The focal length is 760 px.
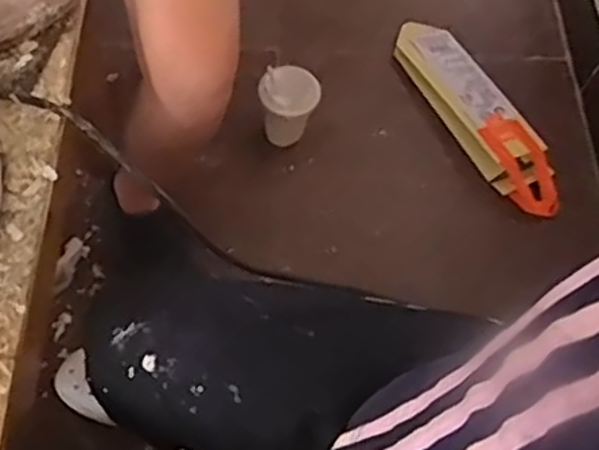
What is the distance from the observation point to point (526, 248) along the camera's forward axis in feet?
4.20

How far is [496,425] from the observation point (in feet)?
0.88

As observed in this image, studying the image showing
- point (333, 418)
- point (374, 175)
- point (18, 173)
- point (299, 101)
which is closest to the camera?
point (333, 418)

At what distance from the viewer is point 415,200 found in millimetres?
1294

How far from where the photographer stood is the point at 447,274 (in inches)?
48.57

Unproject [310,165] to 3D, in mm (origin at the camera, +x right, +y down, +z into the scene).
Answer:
(18, -102, 1296)

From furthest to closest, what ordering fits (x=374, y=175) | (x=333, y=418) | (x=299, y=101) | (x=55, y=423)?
1. (x=374, y=175)
2. (x=299, y=101)
3. (x=55, y=423)
4. (x=333, y=418)

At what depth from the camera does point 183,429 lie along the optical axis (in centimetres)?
57.6

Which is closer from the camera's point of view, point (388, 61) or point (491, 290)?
point (491, 290)

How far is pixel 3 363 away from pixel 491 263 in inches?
32.95

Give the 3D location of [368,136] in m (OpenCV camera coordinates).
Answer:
(0.118, -0.153, 1.327)

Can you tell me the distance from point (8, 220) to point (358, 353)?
336 millimetres

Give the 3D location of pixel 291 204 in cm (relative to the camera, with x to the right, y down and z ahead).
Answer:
(-1.4, -3.5, 125.8)

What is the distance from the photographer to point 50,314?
1.10 metres

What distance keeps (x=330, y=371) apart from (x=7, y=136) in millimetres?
383

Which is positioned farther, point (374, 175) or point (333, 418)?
point (374, 175)

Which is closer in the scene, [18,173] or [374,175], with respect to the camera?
[18,173]

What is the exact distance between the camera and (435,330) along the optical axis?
552 mm

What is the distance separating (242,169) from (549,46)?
3.052ft

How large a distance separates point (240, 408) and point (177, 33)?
16.50 inches

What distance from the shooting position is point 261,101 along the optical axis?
1222 millimetres

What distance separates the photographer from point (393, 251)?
124.9 centimetres

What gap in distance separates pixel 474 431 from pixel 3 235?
49.8 cm
